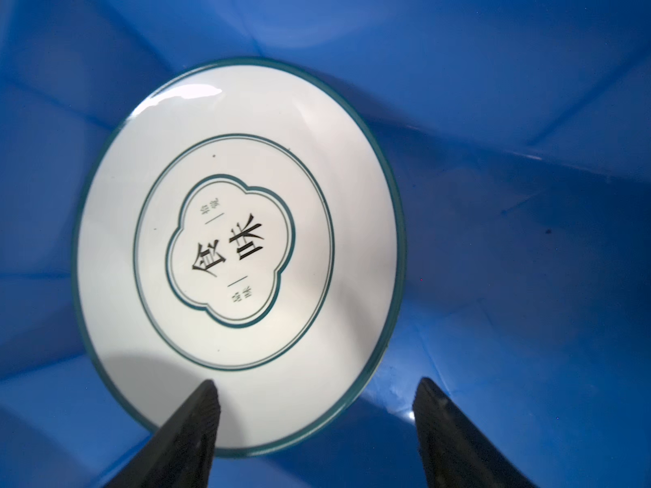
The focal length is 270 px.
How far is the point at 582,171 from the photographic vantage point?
152 millimetres

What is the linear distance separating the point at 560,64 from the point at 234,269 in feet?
0.554

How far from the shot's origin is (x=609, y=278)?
147 mm

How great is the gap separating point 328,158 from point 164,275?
123mm

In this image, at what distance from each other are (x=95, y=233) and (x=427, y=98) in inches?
8.26

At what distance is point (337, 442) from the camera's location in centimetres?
16.9

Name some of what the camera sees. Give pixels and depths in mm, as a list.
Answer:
- teal-rimmed lettered plate (237, 253): 163 mm
- plastic bin (533, 126): 133 mm

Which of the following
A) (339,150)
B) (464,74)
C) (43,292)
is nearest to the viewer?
(464,74)

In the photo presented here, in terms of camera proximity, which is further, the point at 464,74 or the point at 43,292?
the point at 43,292

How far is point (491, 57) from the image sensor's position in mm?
105

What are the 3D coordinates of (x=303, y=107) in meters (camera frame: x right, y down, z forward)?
(-0.012, -0.068, 0.144)

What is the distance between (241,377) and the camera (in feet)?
0.506

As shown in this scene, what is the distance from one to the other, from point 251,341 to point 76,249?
12.6cm

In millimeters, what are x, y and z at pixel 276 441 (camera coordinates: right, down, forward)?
(-24, 91, 136)

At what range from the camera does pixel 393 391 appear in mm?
164

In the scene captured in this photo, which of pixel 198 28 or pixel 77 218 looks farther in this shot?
pixel 77 218

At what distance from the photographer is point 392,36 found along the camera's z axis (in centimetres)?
11.0

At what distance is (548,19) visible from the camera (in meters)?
0.085
